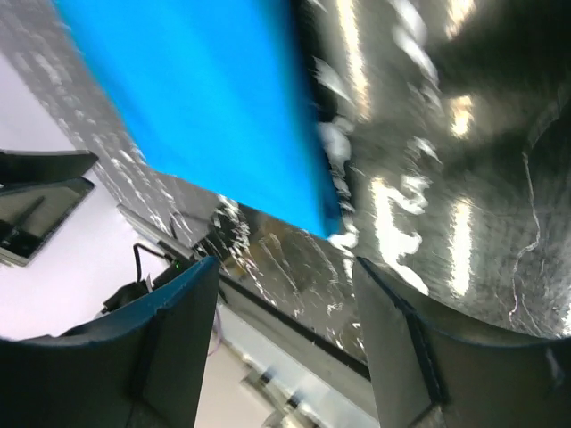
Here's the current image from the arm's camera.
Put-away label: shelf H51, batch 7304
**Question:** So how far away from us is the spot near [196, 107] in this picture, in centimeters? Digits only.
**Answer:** 20.3

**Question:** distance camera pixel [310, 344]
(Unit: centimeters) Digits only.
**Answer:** 42.5

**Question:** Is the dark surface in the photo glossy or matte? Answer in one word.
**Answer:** Glossy

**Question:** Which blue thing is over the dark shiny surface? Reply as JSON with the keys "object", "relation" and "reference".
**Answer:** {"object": "blue flat item", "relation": "over", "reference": "dark shiny surface"}

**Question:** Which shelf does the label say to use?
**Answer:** Shelf H51

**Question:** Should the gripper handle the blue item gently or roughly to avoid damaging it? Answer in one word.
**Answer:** Gently

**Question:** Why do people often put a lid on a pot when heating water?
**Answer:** A lid keeps the heat in, so the water boils sooner.

